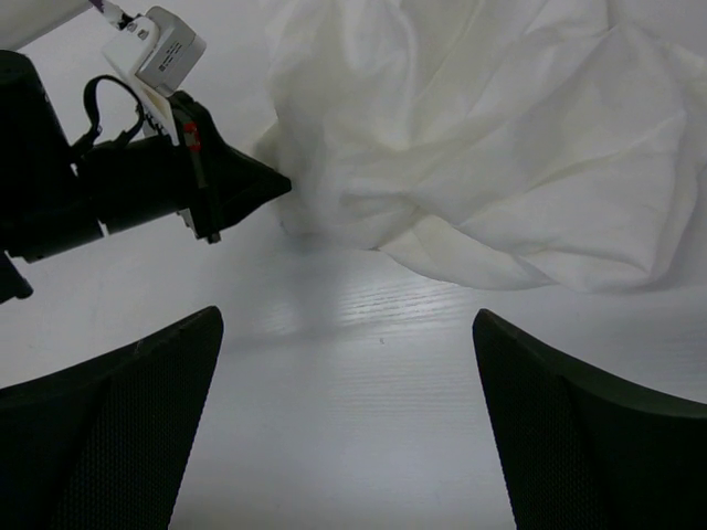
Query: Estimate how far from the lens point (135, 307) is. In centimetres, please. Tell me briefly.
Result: The depth of point (135, 307) is 50.5 centimetres.
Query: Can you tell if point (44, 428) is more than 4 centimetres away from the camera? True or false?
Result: true
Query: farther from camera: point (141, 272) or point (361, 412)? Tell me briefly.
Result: Of point (141, 272) and point (361, 412), the one with the larger depth is point (141, 272).
